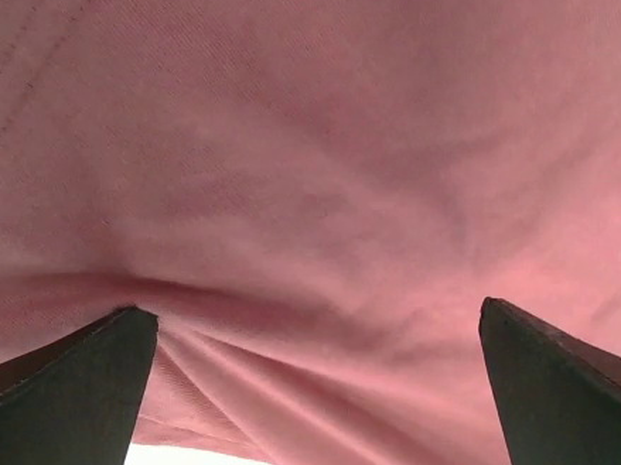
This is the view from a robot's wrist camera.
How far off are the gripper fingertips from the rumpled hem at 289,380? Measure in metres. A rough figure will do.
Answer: 0.04 metres.
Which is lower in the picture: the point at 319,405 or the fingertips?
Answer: The point at 319,405.
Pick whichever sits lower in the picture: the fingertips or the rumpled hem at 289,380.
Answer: The rumpled hem at 289,380.
